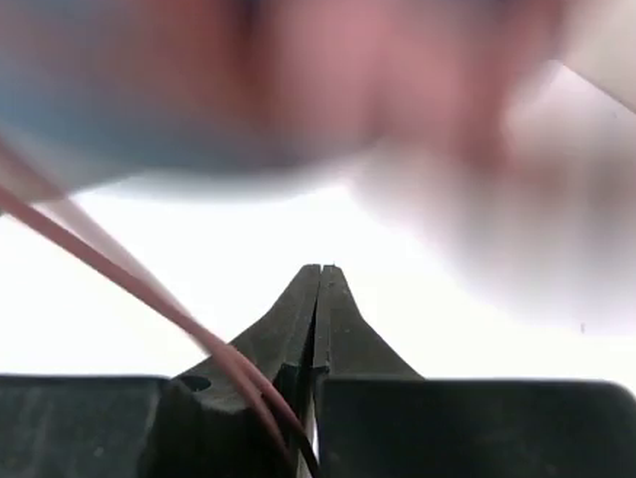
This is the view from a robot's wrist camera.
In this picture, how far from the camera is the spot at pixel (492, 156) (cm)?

Along the camera's viewing axis, the spot at pixel (492, 156) is 57.7 cm out.

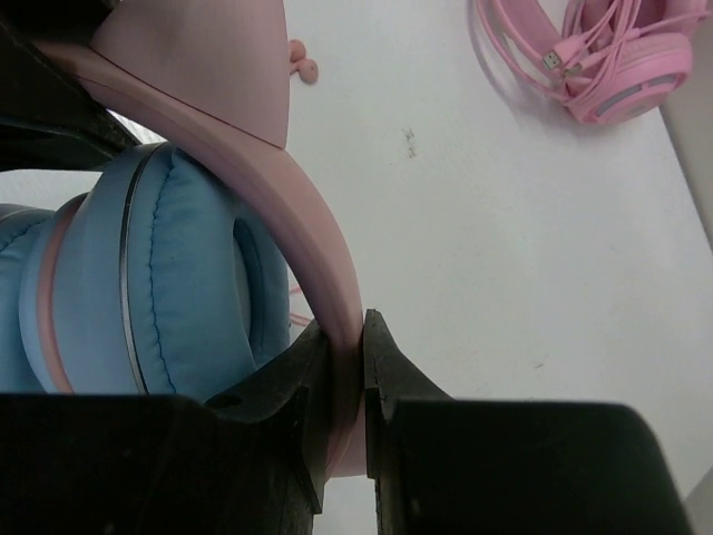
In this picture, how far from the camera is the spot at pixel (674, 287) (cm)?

Along the camera's viewing axis, the spot at pixel (674, 287) is 52.4 cm out.

